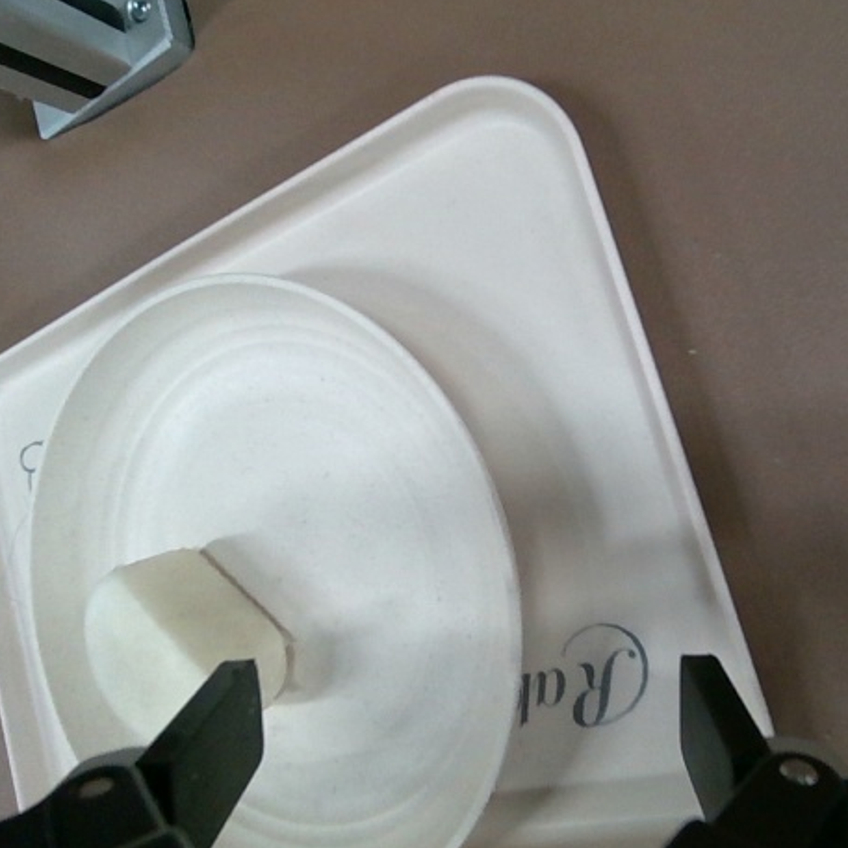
(1) Would a gripper entering from the left border of the photo reach the plate located at (247,424) sooner than one entering from the right border?
Solution: yes
(2) Which side should I shove the plate located at (247,424) from, right or left, so it slides out of the frame across the more distant side edge?
Solution: left
